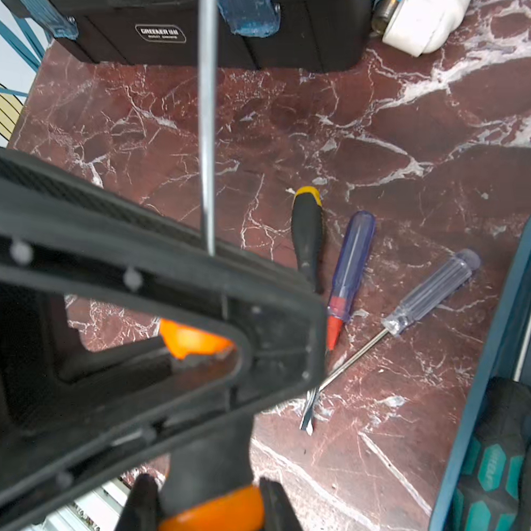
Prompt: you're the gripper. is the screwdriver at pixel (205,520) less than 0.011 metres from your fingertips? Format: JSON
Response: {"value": false}

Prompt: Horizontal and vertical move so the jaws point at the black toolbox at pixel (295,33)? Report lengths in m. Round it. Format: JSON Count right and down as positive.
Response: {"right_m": 0.06, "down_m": -0.13}

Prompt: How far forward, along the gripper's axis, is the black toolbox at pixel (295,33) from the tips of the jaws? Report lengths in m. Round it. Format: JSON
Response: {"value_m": 0.29}

